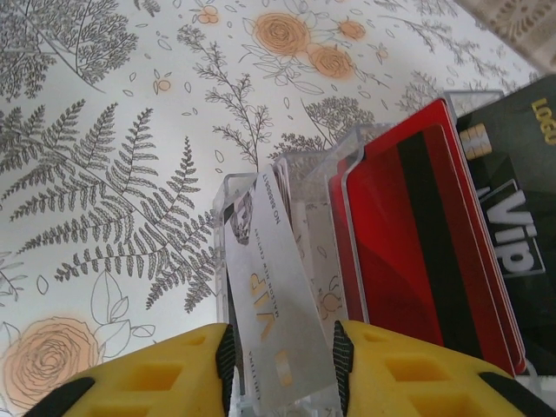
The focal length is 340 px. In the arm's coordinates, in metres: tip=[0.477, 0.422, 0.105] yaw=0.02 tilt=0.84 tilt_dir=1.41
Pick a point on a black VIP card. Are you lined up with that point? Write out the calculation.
Black VIP card: pixel (512, 200)
Going straight down, the gripper lands at: (264, 340)
Offset right in the image ≈ 0.073 m
Offset up in the image ≈ 0.040 m
Image right, in the arm's axes = (cos(yaw), sin(yaw)) = (cos(0.02), sin(0.02)) = (1.000, 0.020)
Image up, in the arm's axes = (-sin(yaw), cos(yaw)) = (-0.020, 1.000)
Move = offset right × image right + offset up × image up = 0.073 × (1.000, 0.020) + 0.040 × (-0.020, 1.000) = (0.072, 0.041) m
Goal = tip + move = (0.477, 0.422) + (0.072, 0.041) = (0.549, 0.463) m
Length of the move = √(0.072² + 0.041²) = 0.083 m
Lined up (within 0.02 m)? 0.083 ≥ 0.02, so no
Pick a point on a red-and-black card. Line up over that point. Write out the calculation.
Red-and-black card: pixel (408, 243)
Going straight down, the gripper lands at: (264, 340)
Offset right in the image ≈ 0.046 m
Offset up in the image ≈ 0.030 m
Image right, in the arm's axes = (cos(yaw), sin(yaw)) = (cos(0.02), sin(0.02)) = (1.000, 0.020)
Image up, in the arm's axes = (-sin(yaw), cos(yaw)) = (-0.020, 1.000)
Move = offset right × image right + offset up × image up = 0.046 × (1.000, 0.020) + 0.030 × (-0.020, 1.000) = (0.045, 0.031) m
Goal = tip + move = (0.477, 0.422) + (0.045, 0.031) = (0.522, 0.453) m
Length of the move = √(0.045² + 0.031²) = 0.055 m
Already lined up (within 0.02 m)? 0.055 ≥ 0.02, so no
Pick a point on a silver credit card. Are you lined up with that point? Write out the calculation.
Silver credit card: pixel (271, 291)
Going straight down, the gripper lands at: (264, 340)
Offset right in the image ≈ 0.002 m
Offset up in the image ≈ 0.018 m
Image right, in the arm's axes = (cos(yaw), sin(yaw)) = (cos(0.02), sin(0.02)) = (1.000, 0.020)
Image up, in the arm's axes = (-sin(yaw), cos(yaw)) = (-0.020, 1.000)
Move = offset right × image right + offset up × image up = 0.002 × (1.000, 0.020) + 0.018 × (-0.020, 1.000) = (0.002, 0.018) m
Goal = tip + move = (0.477, 0.422) + (0.002, 0.018) = (0.479, 0.440) m
Length of the move = √(0.002² + 0.018²) = 0.018 m
Lined up (within 0.02 m)? 0.018 < 0.02, so yes
